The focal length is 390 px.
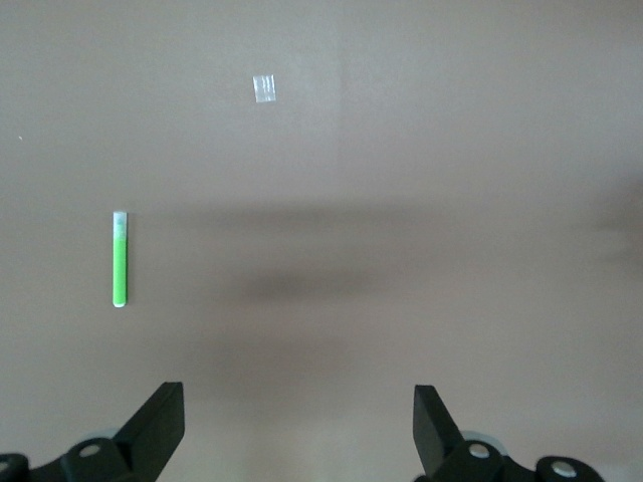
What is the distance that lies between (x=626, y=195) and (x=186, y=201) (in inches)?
23.18

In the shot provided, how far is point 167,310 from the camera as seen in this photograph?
53.9 centimetres

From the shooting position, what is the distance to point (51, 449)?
0.586 metres

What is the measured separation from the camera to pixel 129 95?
1.508ft

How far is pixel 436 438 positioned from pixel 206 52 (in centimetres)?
46.8

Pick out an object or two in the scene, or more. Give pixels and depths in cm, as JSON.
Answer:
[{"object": "pen", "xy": [120, 264], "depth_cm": 52.1}]

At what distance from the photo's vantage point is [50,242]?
1.658 feet

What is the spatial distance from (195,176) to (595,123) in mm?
515

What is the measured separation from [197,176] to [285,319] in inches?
8.95

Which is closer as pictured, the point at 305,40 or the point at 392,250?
the point at 305,40

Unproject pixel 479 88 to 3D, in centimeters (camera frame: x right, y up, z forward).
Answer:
(19.1, 19.3, 47.6)

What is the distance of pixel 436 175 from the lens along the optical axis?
50.4cm

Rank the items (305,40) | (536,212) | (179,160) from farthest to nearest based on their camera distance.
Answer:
(536,212), (179,160), (305,40)

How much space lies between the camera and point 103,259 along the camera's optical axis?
515 millimetres

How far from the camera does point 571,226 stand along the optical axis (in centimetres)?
53.3

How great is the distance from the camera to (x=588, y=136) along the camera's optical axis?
19.65 inches

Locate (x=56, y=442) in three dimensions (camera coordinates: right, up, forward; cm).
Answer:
(-40.5, -29.8, 58.4)

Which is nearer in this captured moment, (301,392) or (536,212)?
(536,212)
